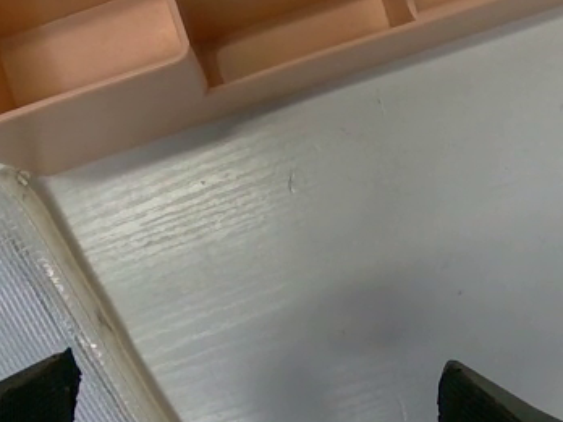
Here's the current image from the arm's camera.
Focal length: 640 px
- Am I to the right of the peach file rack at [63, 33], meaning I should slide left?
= yes
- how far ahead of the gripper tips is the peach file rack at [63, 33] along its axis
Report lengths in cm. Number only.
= 17.1
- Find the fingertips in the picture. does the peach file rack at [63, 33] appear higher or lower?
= higher
